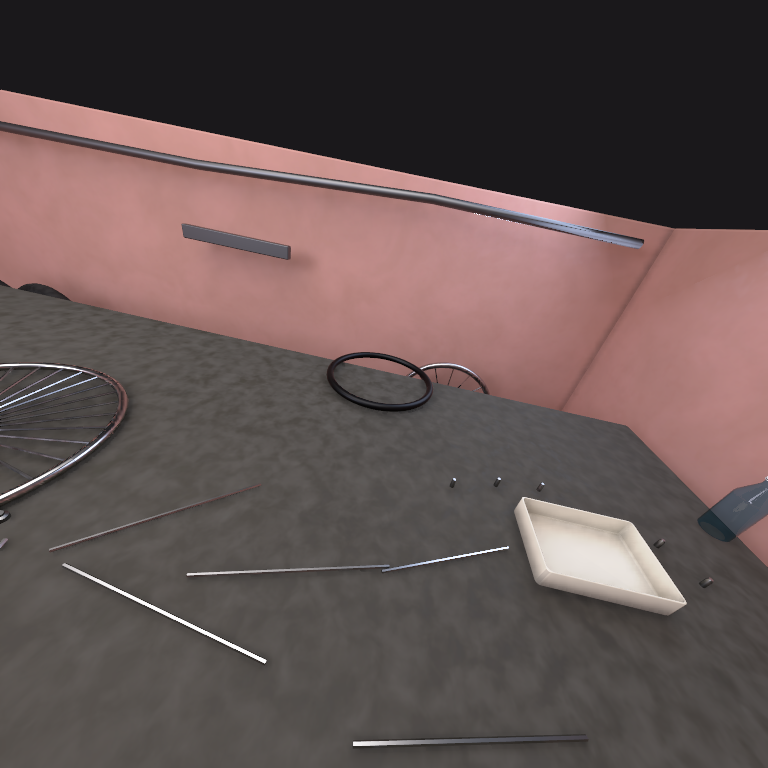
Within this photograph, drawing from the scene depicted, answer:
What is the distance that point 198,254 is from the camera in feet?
5.748

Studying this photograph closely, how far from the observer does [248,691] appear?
0.391m

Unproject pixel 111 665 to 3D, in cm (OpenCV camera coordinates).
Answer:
(-37.6, 38.8, 38.9)

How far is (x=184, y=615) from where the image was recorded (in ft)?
1.466

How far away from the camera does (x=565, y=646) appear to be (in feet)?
1.649

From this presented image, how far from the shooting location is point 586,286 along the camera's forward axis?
1556 millimetres

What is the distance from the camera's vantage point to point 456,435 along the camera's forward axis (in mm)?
964

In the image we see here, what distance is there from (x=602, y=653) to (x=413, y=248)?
5.427 feet

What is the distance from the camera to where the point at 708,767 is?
408 millimetres

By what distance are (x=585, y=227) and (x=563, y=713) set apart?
1668mm

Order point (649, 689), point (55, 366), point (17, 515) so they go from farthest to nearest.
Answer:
point (55, 366) → point (17, 515) → point (649, 689)

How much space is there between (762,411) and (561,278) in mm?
960

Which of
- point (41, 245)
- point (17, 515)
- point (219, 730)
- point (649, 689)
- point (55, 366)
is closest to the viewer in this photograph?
point (219, 730)

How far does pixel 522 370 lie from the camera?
1843mm

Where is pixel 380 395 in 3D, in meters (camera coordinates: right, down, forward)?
(-0.014, 0.044, 1.092)

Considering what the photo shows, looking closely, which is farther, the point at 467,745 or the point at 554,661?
the point at 554,661

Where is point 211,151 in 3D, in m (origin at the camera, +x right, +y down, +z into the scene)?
(-0.904, -1.219, 1.479)

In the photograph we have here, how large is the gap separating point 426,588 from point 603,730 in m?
0.301

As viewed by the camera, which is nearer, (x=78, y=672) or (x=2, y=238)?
(x=78, y=672)

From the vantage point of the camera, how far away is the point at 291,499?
0.651 metres

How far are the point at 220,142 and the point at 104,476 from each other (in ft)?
5.539

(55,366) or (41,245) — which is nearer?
(55,366)

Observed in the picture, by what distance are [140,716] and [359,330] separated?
5.554 feet
